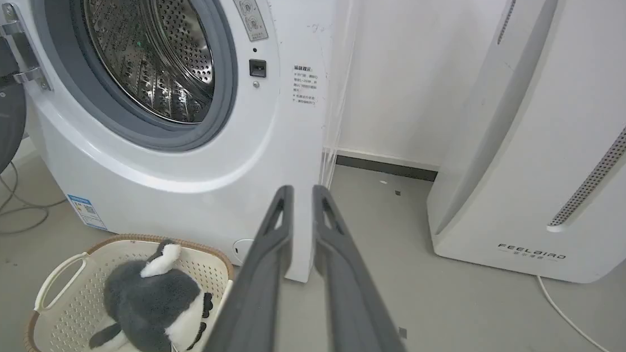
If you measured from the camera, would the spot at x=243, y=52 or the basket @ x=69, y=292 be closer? The spot at x=243, y=52 is closer.
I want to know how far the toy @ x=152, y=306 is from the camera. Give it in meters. Looks like 0.450 m.
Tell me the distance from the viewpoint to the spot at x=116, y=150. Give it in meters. The depth is 0.513 m.
